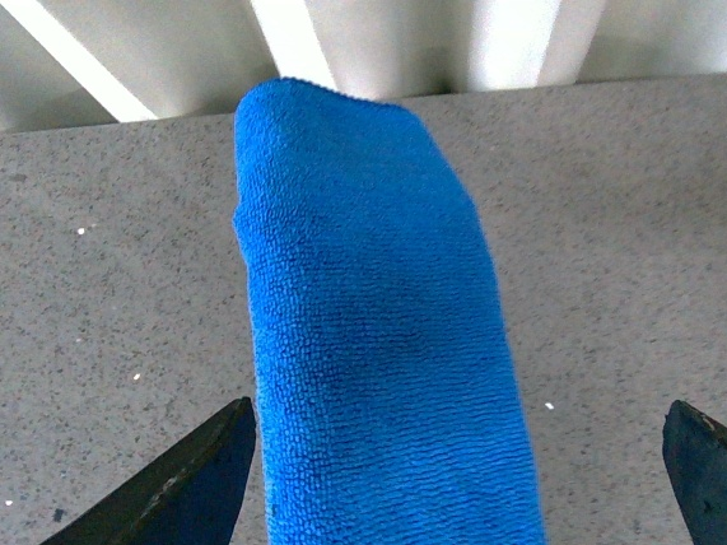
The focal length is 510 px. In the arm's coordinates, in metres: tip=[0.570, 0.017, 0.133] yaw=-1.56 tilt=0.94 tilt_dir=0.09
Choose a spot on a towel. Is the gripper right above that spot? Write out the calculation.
Towel: at (402, 506)
Spot straight below the gripper: (452, 467)
Offset right in the image ≈ -0.015 m
Offset up in the image ≈ -0.013 m
Image right, in the arm's axes = (cos(yaw), sin(yaw)) = (cos(-1.56), sin(-1.56)) = (0.011, -1.000)
Image up, in the arm's axes = (-sin(yaw), cos(yaw)) = (1.000, 0.011)
Move = offset right × image right + offset up × image up = -0.015 × (0.011, -1.000) + (-0.013) × (1.000, 0.011) = (-0.013, 0.015) m
Target = tip + move = (0.570, 0.017) + (-0.013, 0.015) = (0.557, 0.032) m
Distance to move = √((-0.013)² + 0.015²) = 0.01985 m
Lined up (within 0.02 m)? 0.01985 < 0.02, so yes
